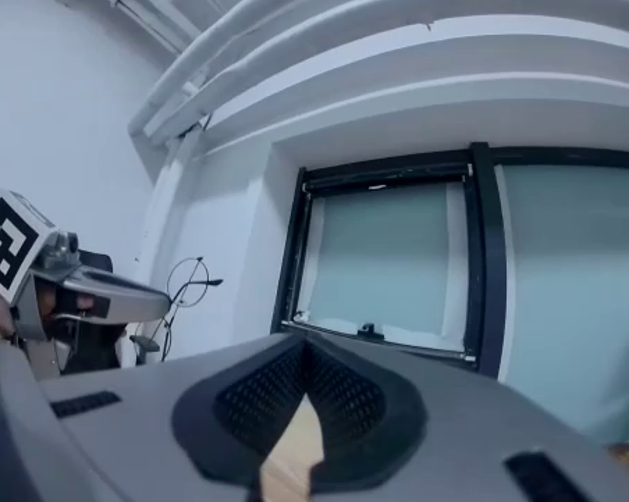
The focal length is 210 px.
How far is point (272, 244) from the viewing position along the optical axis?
3.199 feet

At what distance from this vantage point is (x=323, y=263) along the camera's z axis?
1.050 m

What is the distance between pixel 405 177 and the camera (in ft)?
2.765

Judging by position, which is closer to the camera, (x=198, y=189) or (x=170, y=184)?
(x=170, y=184)

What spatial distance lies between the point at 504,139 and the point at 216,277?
1.397m

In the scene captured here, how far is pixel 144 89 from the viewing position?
1077mm

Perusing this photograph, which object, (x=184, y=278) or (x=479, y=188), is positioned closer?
(x=479, y=188)

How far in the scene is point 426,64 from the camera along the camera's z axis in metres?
0.576

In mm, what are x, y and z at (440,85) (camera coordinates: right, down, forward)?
(476, -615, 579)

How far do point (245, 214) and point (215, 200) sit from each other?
0.329 m

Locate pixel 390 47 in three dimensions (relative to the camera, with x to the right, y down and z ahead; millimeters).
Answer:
(290, -771, 568)

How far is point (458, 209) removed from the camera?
30.66 inches

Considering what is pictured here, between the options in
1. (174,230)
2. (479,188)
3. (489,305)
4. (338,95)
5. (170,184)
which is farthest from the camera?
(174,230)

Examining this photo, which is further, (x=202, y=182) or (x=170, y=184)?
(x=202, y=182)

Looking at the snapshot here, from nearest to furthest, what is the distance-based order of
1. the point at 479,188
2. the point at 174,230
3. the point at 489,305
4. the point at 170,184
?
the point at 489,305, the point at 479,188, the point at 170,184, the point at 174,230

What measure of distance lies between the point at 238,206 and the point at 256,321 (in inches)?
21.32

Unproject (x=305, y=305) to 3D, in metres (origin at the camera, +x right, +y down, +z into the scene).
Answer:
(-0.045, 0.272, 1.041)

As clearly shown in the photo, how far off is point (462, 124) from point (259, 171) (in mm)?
891

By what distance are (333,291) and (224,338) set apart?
519mm

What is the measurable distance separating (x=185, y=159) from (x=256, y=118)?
500 mm

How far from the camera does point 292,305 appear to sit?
3.328 ft

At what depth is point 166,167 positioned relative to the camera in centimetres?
112.5

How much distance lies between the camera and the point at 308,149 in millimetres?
957
